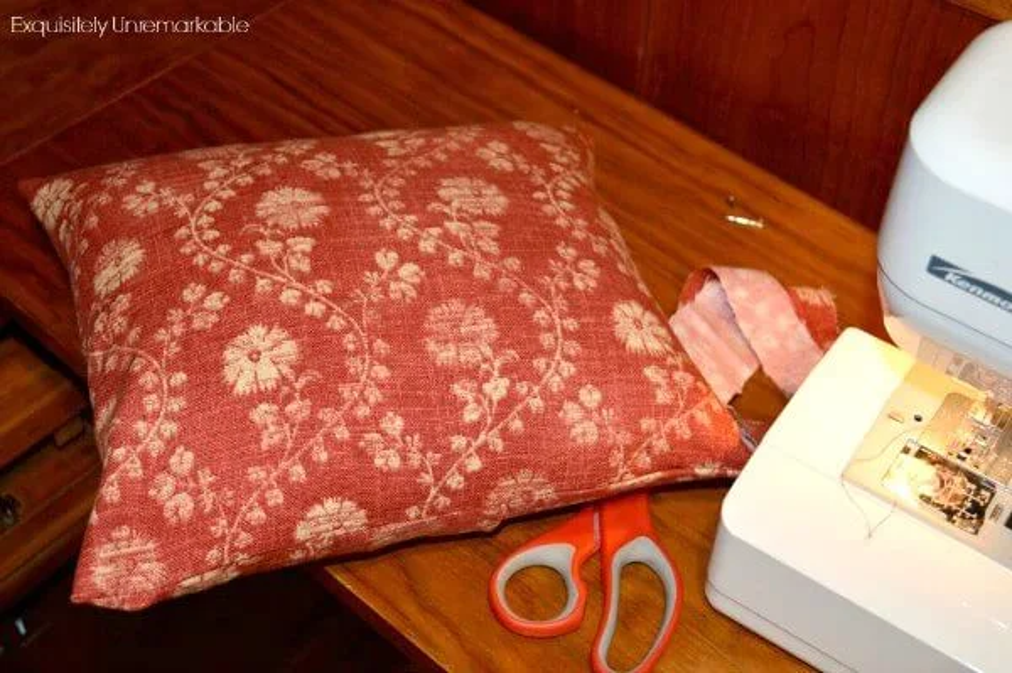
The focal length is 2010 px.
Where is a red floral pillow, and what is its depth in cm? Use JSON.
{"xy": [361, 351], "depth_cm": 111.0}
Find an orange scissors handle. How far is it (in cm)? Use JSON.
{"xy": [557, 559], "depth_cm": 116.3}
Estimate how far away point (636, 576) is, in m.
1.17
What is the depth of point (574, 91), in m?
1.42
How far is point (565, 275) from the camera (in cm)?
117.0
